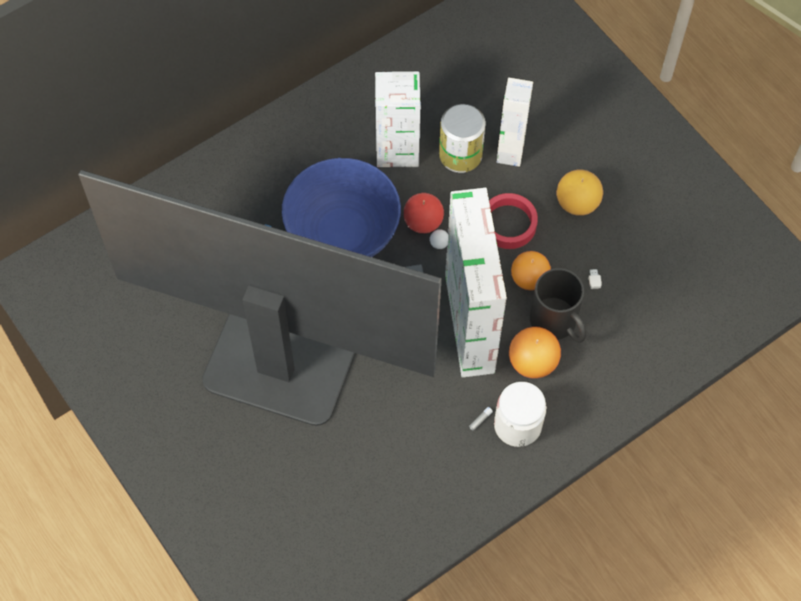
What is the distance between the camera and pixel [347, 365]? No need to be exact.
roughly 2.4m
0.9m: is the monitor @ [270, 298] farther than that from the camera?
yes
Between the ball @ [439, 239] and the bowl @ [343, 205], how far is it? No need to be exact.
roughly 0.2m
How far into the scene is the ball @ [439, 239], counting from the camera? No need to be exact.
roughly 2.5m
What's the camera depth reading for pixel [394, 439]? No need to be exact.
roughly 2.4m
